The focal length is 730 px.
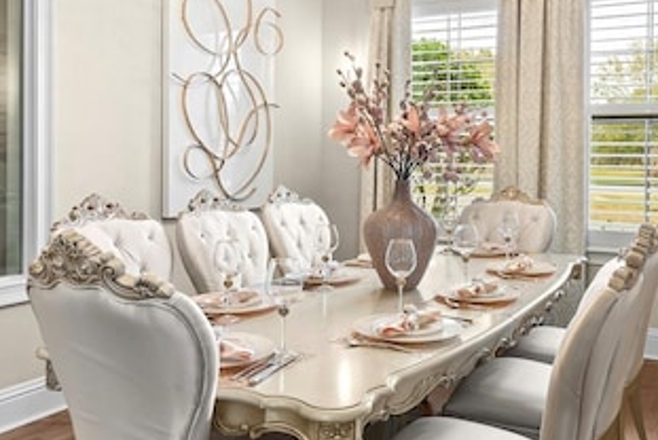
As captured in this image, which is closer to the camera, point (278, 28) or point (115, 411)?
point (115, 411)

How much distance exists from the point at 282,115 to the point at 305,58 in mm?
524

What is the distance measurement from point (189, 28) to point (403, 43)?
154cm

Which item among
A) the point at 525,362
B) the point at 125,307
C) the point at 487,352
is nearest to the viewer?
the point at 125,307

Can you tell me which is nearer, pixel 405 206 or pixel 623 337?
pixel 623 337

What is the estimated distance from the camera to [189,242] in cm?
301

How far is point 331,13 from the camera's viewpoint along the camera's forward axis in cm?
534

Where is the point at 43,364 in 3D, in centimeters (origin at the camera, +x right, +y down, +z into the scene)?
(-133, 67, 359)

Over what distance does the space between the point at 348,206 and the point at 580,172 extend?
1.71 m

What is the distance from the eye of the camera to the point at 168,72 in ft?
13.1

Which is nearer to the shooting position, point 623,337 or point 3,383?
point 623,337

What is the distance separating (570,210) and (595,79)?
33.0 inches

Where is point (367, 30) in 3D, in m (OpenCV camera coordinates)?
(0.28, -1.38, 5.19)

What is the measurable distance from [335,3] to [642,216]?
265 centimetres

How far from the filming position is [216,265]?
298 cm

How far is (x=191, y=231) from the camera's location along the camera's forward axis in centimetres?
302

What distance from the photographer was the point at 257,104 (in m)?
4.65

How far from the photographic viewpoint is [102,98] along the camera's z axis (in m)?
3.69

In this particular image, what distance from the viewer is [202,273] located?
118 inches

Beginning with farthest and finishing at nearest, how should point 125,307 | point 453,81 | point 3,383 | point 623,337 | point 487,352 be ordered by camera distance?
point 453,81, point 3,383, point 487,352, point 623,337, point 125,307

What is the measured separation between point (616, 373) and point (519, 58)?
297 centimetres

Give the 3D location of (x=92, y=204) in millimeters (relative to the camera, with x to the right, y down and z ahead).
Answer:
(-946, -72, 3018)

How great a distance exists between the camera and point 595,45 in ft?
14.3
